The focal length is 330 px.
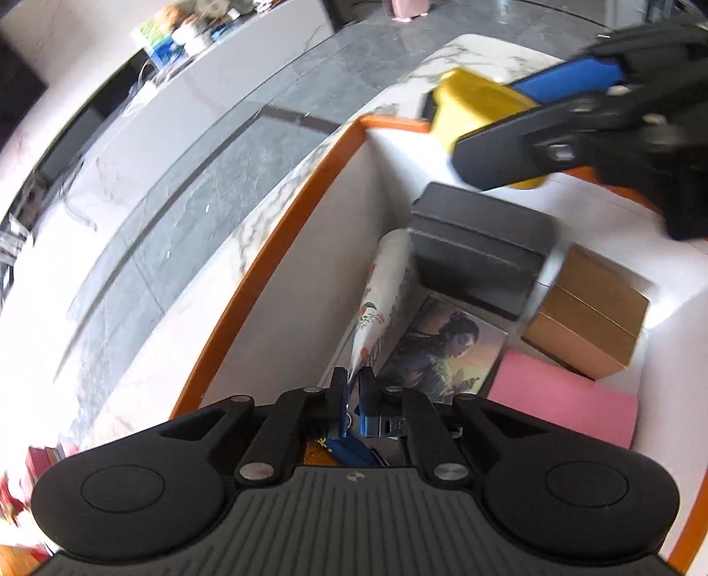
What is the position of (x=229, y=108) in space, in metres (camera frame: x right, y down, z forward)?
(-0.564, -0.834, 1.216)

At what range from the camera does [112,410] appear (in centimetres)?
26.1

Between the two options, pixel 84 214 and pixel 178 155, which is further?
pixel 178 155

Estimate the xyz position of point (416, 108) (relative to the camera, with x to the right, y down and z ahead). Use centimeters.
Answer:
(6.3, -19.6, 30.1)

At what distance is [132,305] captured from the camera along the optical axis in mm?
912

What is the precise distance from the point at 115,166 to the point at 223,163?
1.617ft

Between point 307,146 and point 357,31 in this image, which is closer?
point 307,146

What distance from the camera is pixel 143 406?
250mm

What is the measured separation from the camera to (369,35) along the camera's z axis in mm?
1207

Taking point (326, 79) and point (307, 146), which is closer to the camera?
point (307, 146)

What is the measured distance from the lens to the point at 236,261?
0.919ft

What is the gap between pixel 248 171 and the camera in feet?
3.197

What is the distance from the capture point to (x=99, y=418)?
0.861ft

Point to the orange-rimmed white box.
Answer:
(283, 230)

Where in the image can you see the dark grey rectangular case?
(480, 252)

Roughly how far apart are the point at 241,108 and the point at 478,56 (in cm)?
119.7

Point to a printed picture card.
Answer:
(447,350)

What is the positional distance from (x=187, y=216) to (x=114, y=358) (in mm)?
540

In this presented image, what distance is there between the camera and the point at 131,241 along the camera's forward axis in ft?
3.456

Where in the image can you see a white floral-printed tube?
[385,292]

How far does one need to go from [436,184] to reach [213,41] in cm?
151.2
